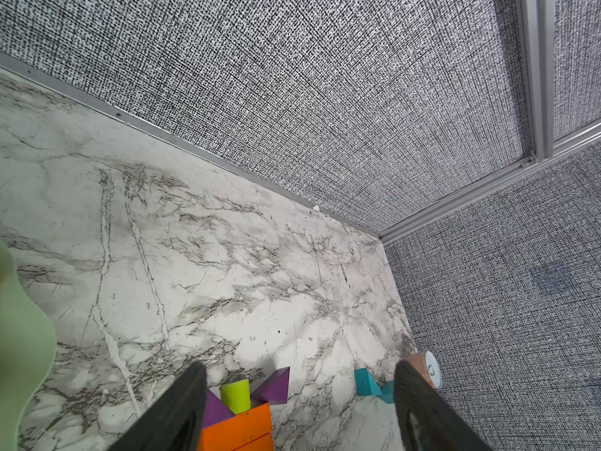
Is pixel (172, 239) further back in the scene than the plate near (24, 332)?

yes

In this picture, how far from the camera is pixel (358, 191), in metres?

0.663m

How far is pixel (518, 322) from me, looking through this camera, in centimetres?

62.0cm

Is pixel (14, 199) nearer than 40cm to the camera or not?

yes

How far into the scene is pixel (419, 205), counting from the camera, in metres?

0.778m

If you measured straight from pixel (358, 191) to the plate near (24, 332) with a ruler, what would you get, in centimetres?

62.1cm

